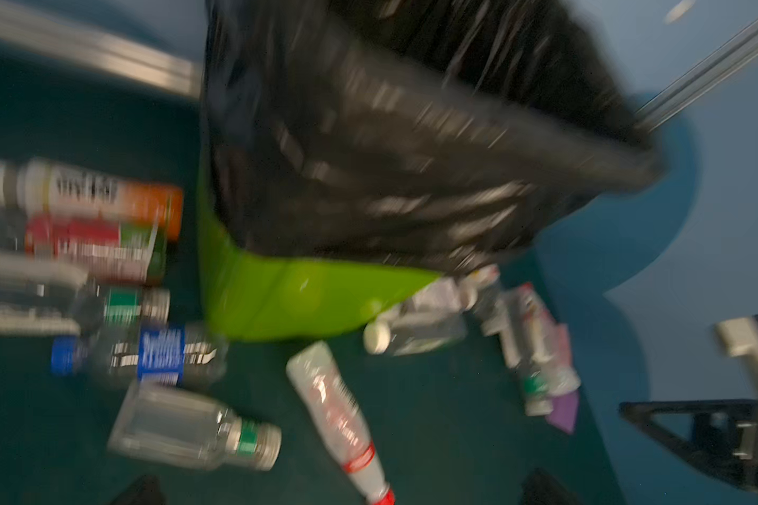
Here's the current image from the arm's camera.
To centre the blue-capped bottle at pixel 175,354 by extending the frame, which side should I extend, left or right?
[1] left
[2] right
[1]
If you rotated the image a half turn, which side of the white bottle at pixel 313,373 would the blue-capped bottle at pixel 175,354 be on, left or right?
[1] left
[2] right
[2]
